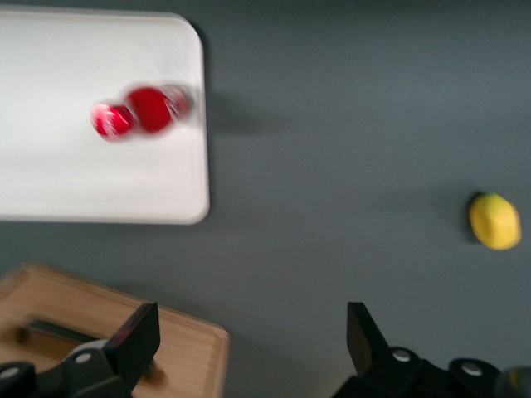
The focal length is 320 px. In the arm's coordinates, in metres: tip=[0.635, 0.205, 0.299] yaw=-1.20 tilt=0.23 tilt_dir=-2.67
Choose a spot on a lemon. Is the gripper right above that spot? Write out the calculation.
Lemon: pixel (494, 220)
Spot straight below the gripper: (257, 160)
Error right in the picture ≈ 0.324 m
Error up in the picture ≈ -0.081 m
Picture right, in the arm's axes = (cos(yaw), sin(yaw)) = (cos(-1.20), sin(-1.20)) = (0.362, -0.932)
Picture up, in the arm's axes = (-sin(yaw), cos(yaw)) = (0.932, 0.362)
Move = error right · picture right + error up · picture up = 0.324 · (0.362, -0.932) + (-0.081) · (0.932, 0.362) = (0.042, -0.331) m
New position = tip + move = (0.635, 0.205) + (0.042, -0.331) = (0.677, -0.126) m
Distance to move = √(0.042² + (-0.331)²) = 0.334 m
Lined up (within 0.02 m)? 0.334 ≥ 0.02, so no
